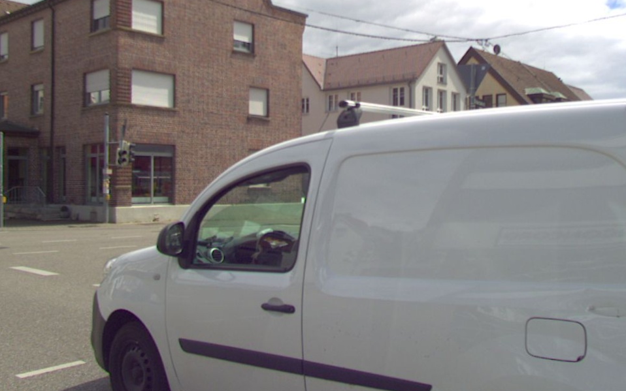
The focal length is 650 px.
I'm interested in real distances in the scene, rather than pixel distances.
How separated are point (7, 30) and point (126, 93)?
10923 millimetres

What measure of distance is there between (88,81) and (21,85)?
600 cm

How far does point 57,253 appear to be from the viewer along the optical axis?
15.2 metres

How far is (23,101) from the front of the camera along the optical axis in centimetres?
3115

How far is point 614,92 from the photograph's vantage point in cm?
246

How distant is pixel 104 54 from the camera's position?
26.2m

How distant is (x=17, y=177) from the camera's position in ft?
103

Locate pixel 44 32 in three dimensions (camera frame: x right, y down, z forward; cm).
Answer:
(-1230, -726, 2979)

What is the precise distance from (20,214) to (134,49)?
8901 millimetres

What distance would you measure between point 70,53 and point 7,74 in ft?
21.1

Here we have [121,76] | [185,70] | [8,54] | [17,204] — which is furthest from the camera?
[8,54]

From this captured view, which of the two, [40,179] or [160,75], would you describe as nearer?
[160,75]

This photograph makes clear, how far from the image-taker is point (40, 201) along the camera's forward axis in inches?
1197

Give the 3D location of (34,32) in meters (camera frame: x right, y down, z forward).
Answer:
(-13.08, -7.51, 30.69)

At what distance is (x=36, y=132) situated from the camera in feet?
99.5

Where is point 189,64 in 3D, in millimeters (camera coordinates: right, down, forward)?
(-5359, -5544, 28142)

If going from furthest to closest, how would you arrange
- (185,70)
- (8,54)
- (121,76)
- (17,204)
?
(8,54), (17,204), (185,70), (121,76)

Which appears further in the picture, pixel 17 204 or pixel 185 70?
pixel 17 204

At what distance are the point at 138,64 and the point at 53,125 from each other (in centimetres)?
577

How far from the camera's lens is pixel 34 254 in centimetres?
1494

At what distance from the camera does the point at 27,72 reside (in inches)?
1224

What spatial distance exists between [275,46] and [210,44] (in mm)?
4109

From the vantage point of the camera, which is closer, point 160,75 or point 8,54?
point 160,75
